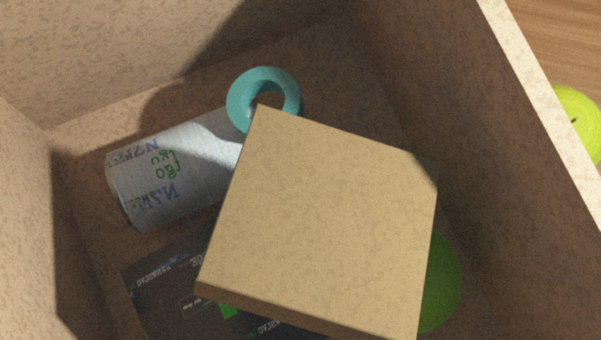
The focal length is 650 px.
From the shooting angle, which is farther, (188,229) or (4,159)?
(188,229)

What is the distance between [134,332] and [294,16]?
281 mm

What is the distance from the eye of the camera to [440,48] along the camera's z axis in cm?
40.2

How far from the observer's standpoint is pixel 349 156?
1.223 ft

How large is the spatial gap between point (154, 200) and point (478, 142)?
227 mm

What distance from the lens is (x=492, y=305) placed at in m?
0.505

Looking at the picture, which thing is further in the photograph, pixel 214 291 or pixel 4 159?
pixel 4 159

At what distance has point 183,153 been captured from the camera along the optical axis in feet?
1.528

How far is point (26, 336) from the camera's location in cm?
32.1

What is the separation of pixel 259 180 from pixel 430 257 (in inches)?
5.92

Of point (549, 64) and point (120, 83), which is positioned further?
point (549, 64)

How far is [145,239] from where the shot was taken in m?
0.517

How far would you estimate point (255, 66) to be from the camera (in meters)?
0.553

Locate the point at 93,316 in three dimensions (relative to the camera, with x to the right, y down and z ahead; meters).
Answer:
(-0.144, 0.102, 0.452)

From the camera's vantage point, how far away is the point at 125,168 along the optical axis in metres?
0.463

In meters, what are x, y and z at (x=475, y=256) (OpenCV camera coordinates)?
(0.134, 0.067, 0.498)

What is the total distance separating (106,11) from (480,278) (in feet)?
1.100

